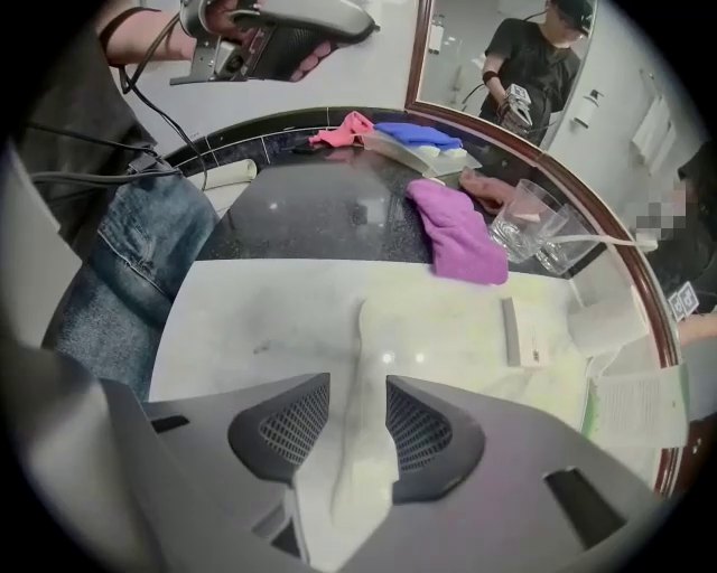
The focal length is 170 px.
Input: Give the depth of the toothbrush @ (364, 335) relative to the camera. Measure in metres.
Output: 0.142
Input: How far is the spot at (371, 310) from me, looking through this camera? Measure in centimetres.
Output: 15.3
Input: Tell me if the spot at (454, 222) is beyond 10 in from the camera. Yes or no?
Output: no
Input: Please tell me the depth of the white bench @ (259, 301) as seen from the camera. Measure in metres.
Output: 0.153
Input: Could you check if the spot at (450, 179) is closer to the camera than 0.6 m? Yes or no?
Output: yes
